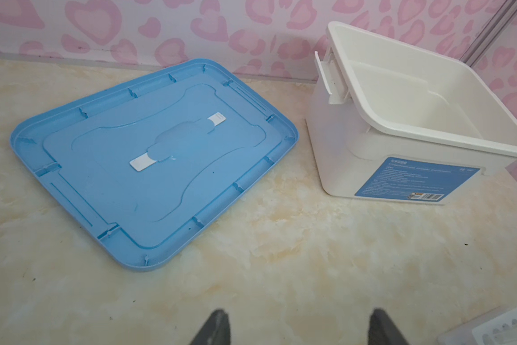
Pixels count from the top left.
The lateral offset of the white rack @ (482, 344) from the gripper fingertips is 23 cm right.
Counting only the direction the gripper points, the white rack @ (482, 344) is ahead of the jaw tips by 16 cm.
